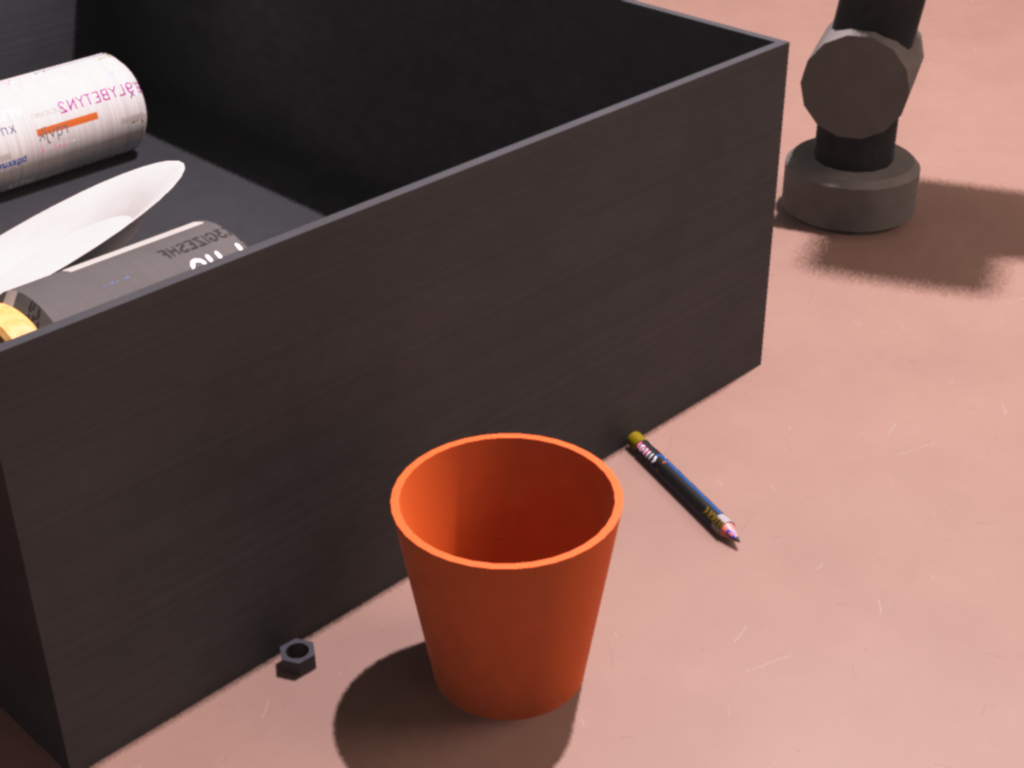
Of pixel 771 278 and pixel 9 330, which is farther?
pixel 771 278

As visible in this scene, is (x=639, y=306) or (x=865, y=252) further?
(x=865, y=252)

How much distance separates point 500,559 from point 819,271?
1.159 feet

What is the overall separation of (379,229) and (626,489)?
0.649 feet

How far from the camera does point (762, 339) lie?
2.487 ft

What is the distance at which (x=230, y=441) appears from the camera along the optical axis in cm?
52.1

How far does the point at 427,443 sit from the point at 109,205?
0.338 m

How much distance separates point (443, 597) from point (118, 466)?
0.118m

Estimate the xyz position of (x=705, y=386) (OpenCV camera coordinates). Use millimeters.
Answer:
(95, 1, 735)

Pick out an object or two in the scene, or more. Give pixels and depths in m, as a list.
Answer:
- cup (504, 610): 0.509 m
- pen (683, 486): 0.661 m

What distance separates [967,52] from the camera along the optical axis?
1179 mm

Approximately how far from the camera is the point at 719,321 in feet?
2.370

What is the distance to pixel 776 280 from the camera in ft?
2.777

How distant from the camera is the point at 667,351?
69.9cm

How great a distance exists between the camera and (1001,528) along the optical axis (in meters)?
0.645

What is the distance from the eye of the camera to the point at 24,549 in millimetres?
474

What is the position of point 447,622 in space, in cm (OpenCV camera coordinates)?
(-2.3, 8.4, 52.3)

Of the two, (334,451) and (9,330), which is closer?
(334,451)
